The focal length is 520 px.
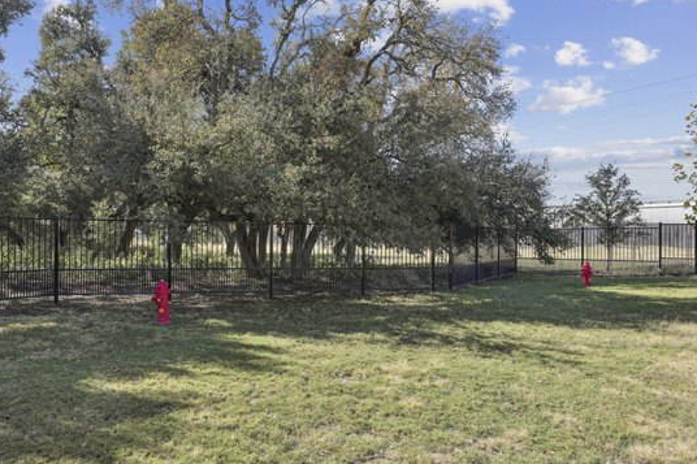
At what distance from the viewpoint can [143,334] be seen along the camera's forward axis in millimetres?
8503

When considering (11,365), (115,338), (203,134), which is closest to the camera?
(11,365)

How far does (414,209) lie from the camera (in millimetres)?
14458

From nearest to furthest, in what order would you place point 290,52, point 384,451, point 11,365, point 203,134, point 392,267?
point 384,451, point 11,365, point 203,134, point 392,267, point 290,52

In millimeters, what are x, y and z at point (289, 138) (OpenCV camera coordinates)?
(-1474, -2335, 13106)

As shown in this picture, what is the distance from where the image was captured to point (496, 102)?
1869cm

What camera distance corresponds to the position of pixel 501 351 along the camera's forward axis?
752cm

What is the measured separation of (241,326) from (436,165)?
7.49 m

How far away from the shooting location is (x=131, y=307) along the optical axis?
1138 centimetres

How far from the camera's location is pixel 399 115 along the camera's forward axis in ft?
49.6

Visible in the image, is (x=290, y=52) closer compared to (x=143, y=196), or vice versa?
(x=143, y=196)

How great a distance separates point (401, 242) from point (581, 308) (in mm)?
4404

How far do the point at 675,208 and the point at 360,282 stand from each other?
35.6m

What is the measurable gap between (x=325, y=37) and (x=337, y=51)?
3.77ft

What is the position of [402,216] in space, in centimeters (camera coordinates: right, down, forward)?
(136, -39, 1318)

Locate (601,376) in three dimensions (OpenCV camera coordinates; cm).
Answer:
(301, 171, 620)

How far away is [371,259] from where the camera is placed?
45.1ft

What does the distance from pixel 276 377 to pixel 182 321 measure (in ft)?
14.5

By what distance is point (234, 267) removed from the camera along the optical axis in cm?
1330

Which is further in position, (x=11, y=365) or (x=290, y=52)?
(x=290, y=52)

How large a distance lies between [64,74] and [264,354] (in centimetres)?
1680

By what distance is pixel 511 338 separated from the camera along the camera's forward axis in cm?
850

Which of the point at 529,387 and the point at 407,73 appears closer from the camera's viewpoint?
the point at 529,387
